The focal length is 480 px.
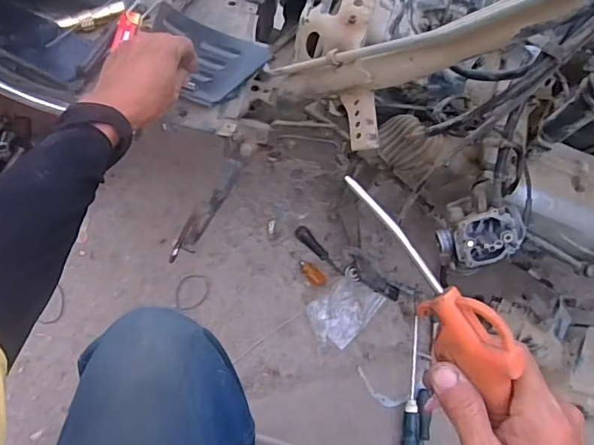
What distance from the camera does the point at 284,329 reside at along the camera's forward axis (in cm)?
83.8

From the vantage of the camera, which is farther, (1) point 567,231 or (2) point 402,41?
(1) point 567,231

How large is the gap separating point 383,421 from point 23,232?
649mm

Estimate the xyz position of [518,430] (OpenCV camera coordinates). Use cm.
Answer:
(13.0, 12.2, 29.0)

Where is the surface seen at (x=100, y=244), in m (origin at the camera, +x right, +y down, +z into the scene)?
(-0.373, 0.042, 0.892)

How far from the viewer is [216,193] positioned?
70.4 centimetres

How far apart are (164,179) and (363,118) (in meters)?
0.589

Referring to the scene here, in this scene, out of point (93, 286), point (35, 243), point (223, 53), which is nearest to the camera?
point (35, 243)

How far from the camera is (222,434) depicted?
0.425 m

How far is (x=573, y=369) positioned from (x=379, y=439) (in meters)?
0.309

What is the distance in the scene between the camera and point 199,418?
0.399 metres

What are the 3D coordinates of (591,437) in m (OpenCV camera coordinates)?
(0.433, 0.318, 0.732)

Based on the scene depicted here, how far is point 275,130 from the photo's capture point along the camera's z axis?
685mm

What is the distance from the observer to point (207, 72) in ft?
1.980

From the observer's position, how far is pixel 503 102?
501 millimetres

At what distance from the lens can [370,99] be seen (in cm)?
53.5

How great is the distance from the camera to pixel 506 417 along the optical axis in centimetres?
30.5

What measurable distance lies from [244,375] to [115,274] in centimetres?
29.8

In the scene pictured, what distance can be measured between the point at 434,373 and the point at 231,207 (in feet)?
2.144

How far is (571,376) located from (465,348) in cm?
52.0

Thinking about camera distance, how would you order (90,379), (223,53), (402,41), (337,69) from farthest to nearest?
1. (223,53)
2. (337,69)
3. (402,41)
4. (90,379)

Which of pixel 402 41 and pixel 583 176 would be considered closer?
pixel 402 41
